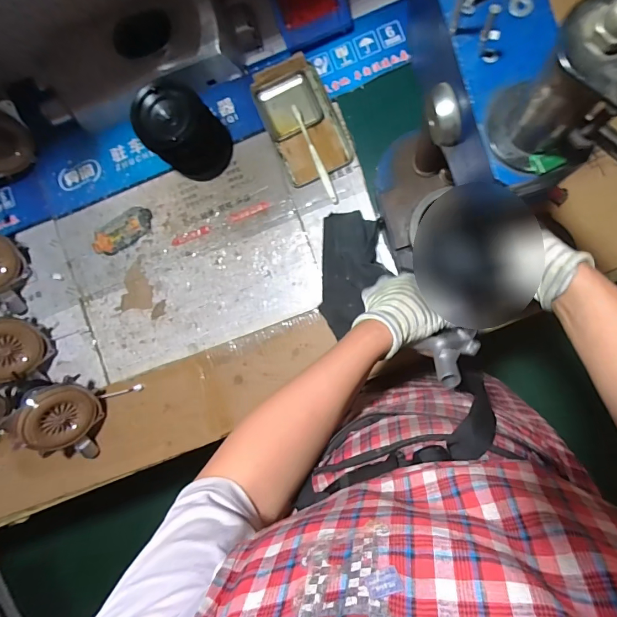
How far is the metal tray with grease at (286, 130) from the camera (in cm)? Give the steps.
Opposite edges: (275, 64), (330, 172)
True span ≈ 20.5 cm
Span in the image = √((330 - 275)² + (172 - 64)²) = 121 px
Focal length ≈ 380 px
Depth = focal length × true span / span in the image = 380 × 20.5 / 121 = 64.4 cm
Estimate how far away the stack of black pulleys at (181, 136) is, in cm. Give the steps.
Opposite edges: (143, 88), (218, 175)
True span ≈ 18.3 cm
Span in the image = √((218 - 143)² + (175 - 88)²) = 115 px
Depth = focal length × true span / span in the image = 380 × 18.3 / 115 = 60.5 cm
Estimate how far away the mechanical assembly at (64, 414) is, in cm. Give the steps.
Opposite edges: (15, 416), (104, 416)
True span ≈ 14.4 cm
Span in the image = 104 - 15 = 89 px
Depth = focal length × true span / span in the image = 380 × 14.4 / 89 = 61.5 cm
